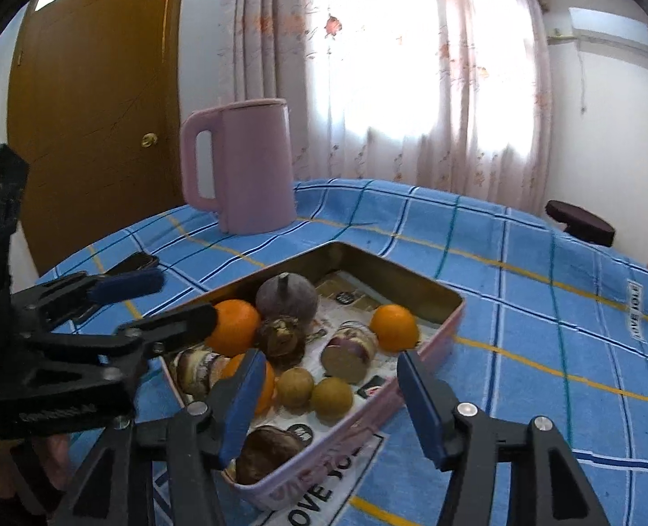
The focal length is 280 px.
<question>What distance is the spot at pixel (395, 510) from the camera at?</question>
<answer>It's 0.097 m away.</answer>
<question>The pink metal tin seen at (426, 348): more than 0.3 m from the lens or not?</question>
<answer>no</answer>
<question>distance from camera to the pink kettle seen at (242, 166)?</question>
<answer>The camera is 0.392 m from the pink kettle seen at (242, 166).</answer>
<question>If I'm looking through this camera, how far away is the spot at pixel (378, 53)?</question>
<answer>Looks like 0.935 m.</answer>
<question>Estimate the true distance between the pink metal tin seen at (426, 348) and the pink kettle seen at (242, 166).</question>
<answer>About 0.364 m, straight-line.</answer>
<question>Find the distance between the spot at pixel (338, 102) and the camera.</question>
<answer>Close to 0.971 m.</answer>
<question>Compute the depth of the dark purple round fruit seen at (287, 296) in camera coordinates.</question>
<answer>0.206 m.</answer>
